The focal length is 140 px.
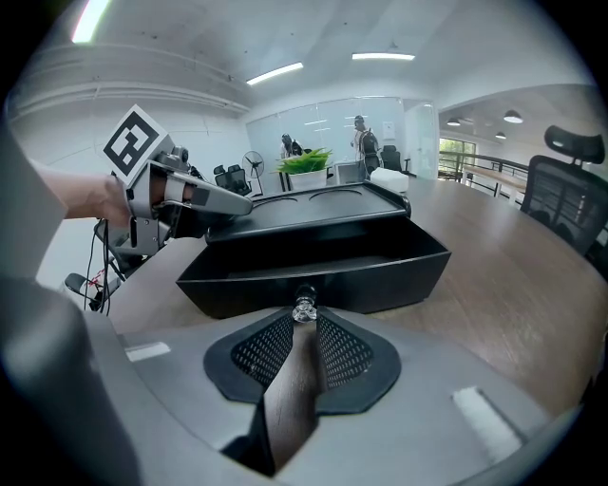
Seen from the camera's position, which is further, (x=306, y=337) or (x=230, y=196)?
(x=230, y=196)

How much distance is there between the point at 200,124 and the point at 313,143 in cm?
279.5

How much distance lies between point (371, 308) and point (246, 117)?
506.7 cm

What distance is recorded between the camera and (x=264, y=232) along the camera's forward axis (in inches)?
6.01

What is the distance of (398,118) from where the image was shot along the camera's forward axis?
100.07 inches

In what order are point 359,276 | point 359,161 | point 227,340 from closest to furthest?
point 227,340 < point 359,276 < point 359,161

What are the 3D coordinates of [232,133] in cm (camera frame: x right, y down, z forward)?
(-202.5, -294.4, 320.8)

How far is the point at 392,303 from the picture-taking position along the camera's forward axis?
120mm

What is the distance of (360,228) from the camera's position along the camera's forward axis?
149 mm

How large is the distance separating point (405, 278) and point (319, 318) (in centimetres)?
8.0

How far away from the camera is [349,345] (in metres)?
0.068

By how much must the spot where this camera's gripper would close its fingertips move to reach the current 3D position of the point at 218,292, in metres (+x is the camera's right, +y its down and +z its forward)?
(-0.073, -0.003, 0.010)

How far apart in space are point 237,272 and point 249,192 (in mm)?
3843

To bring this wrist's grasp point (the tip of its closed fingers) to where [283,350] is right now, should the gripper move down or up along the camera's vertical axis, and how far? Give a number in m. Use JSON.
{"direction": "down", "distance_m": 0.030}

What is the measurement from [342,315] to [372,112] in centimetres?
436.8

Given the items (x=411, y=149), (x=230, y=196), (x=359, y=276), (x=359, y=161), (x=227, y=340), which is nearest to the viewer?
(x=227, y=340)

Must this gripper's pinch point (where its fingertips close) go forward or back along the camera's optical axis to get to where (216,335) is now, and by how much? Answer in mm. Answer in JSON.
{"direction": "back", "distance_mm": 48}

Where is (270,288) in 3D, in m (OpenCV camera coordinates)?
(-0.028, 0.040, 0.111)

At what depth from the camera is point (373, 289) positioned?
4.39 inches

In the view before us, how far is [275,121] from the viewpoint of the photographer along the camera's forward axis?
3197mm

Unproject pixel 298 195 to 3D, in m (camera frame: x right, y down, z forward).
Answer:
(-0.012, -0.081, 0.257)

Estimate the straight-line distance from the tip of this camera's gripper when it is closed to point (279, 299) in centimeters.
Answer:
1.7

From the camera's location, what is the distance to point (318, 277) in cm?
10.8

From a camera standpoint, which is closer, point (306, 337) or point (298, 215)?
point (306, 337)

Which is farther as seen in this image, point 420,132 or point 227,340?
point 420,132

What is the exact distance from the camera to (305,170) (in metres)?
0.353

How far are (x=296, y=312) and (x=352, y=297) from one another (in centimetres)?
5.0
